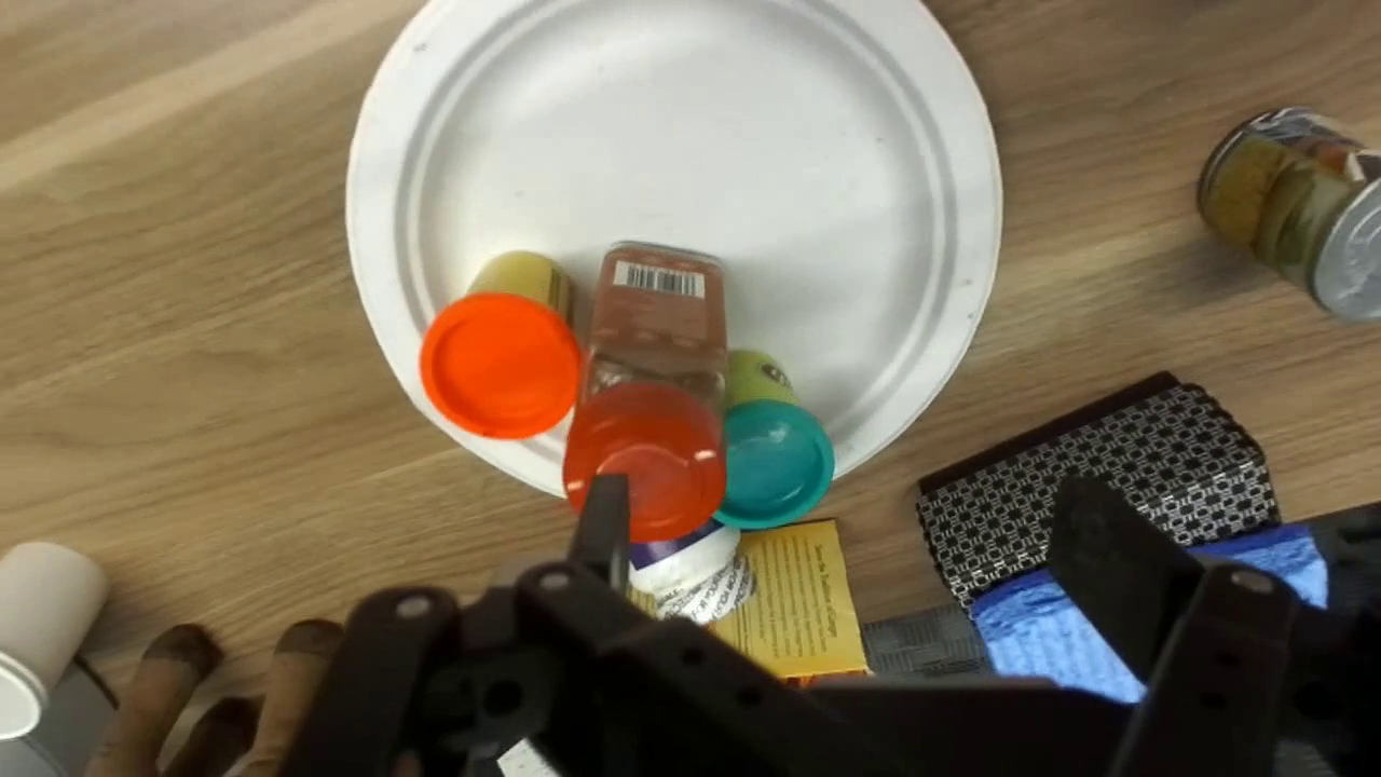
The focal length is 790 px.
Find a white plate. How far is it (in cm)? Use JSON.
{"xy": [832, 194], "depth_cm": 27.4}
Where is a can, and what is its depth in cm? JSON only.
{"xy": [1295, 216], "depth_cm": 23.0}
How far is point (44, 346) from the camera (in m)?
0.308
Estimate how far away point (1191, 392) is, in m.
0.298
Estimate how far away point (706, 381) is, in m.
0.217
